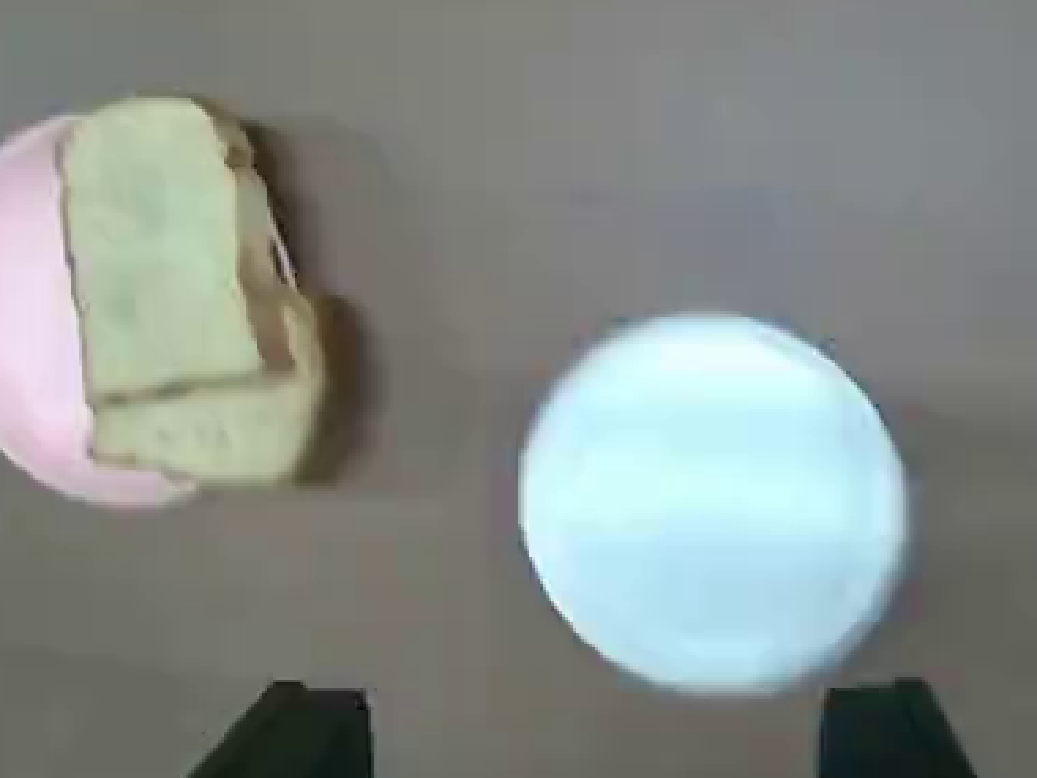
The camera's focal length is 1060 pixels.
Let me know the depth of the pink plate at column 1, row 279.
54.7 cm.

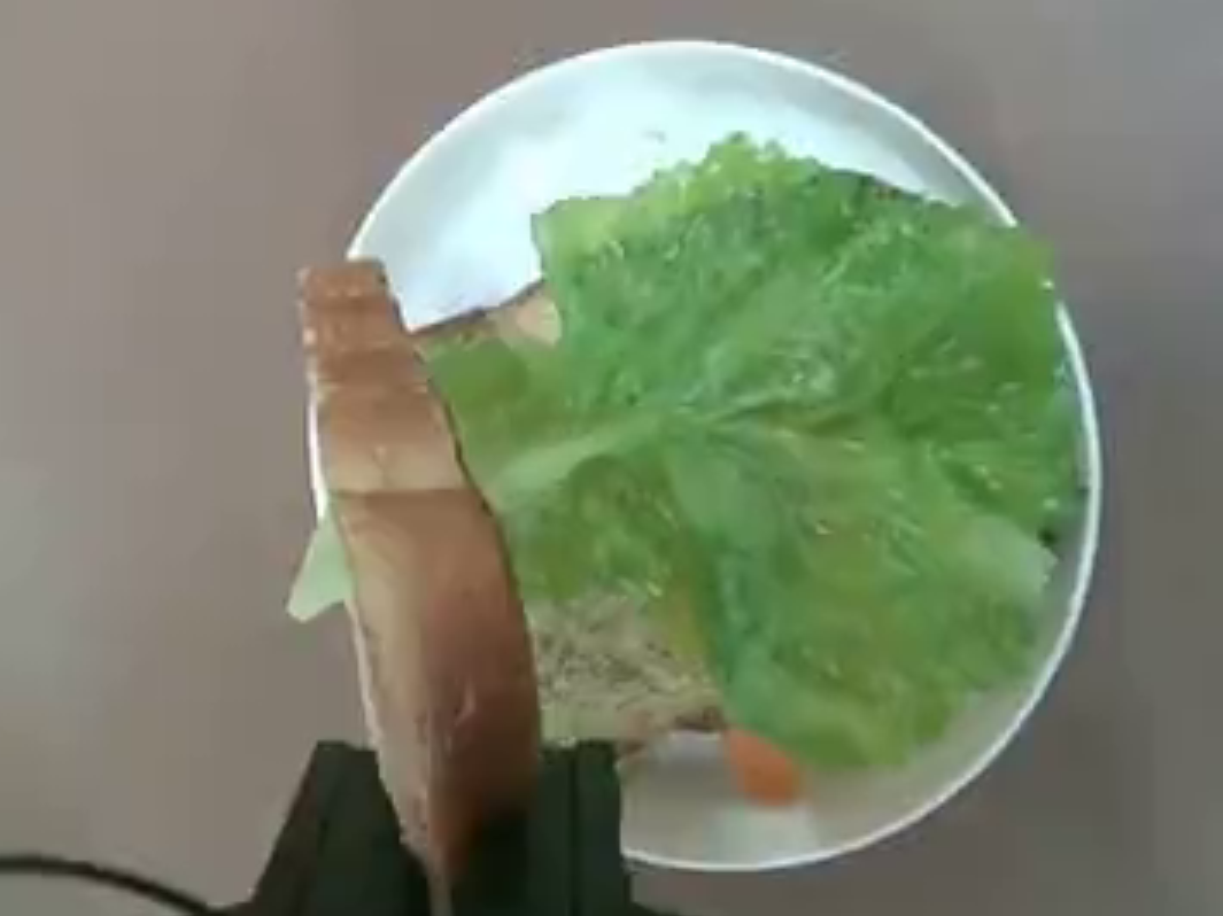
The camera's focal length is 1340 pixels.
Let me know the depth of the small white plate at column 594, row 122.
30.4 cm.

